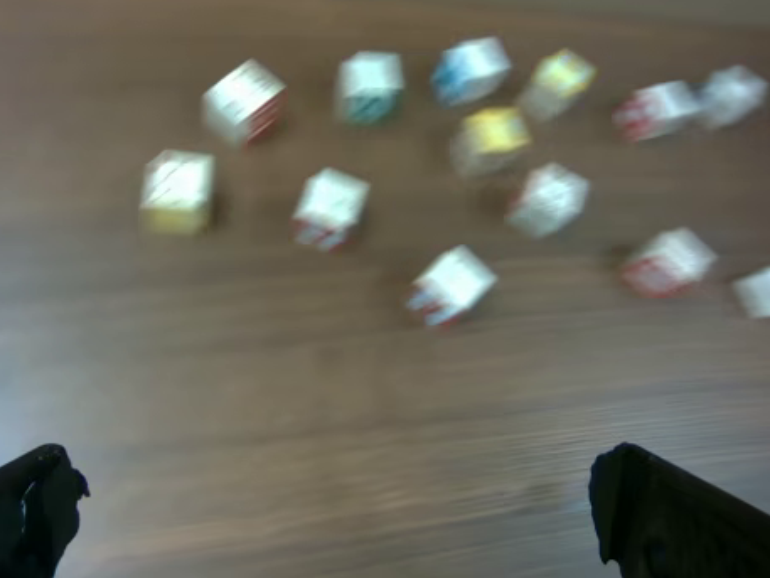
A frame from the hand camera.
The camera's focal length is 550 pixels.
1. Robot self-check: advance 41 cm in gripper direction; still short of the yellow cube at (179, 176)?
No.
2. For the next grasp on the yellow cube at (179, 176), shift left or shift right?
Left.
